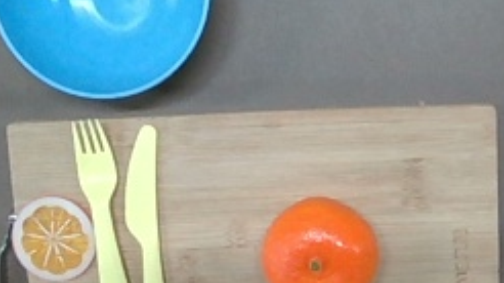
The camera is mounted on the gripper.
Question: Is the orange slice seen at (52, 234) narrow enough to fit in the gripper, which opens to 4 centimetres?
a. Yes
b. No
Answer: b.

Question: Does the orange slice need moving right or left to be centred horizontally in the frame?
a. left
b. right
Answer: b.

